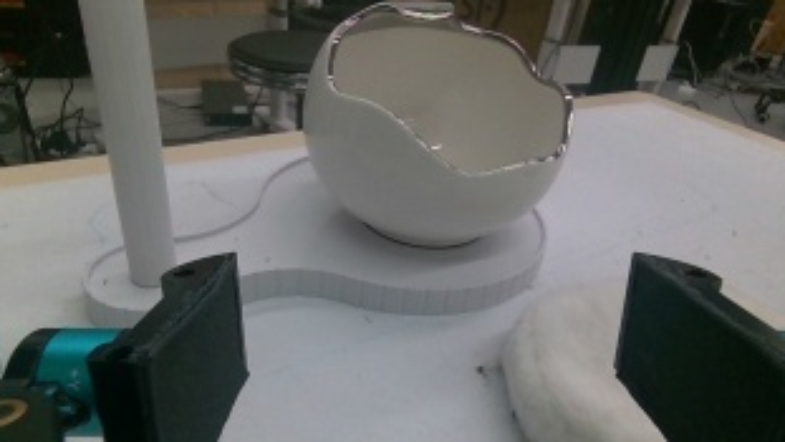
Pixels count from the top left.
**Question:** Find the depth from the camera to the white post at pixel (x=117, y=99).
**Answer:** 19.3 cm.

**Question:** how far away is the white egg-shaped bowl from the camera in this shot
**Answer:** 33.3 cm.

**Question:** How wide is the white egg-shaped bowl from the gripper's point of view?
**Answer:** 12.3 cm.

